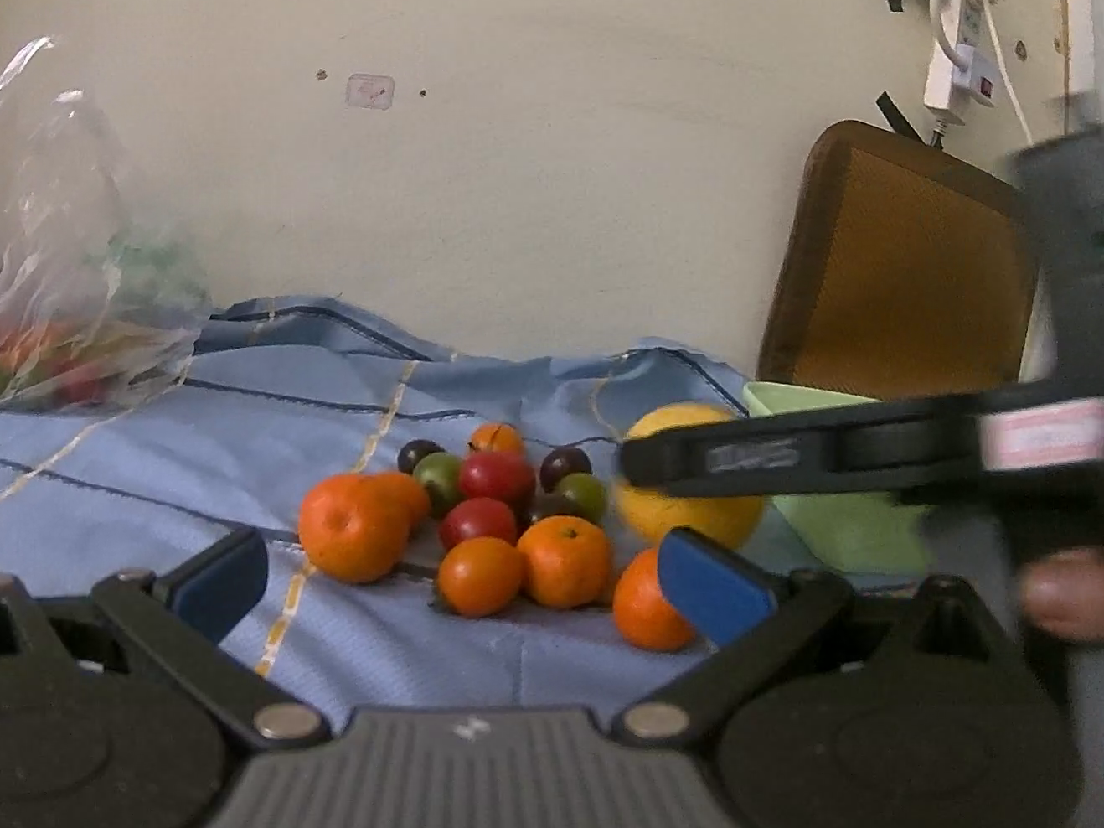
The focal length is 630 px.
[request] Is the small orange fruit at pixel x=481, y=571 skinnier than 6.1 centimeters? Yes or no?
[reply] Yes.
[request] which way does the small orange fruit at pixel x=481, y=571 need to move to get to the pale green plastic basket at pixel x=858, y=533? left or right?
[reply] Right.
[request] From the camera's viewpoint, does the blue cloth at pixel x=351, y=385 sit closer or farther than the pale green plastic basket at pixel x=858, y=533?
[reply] Farther.
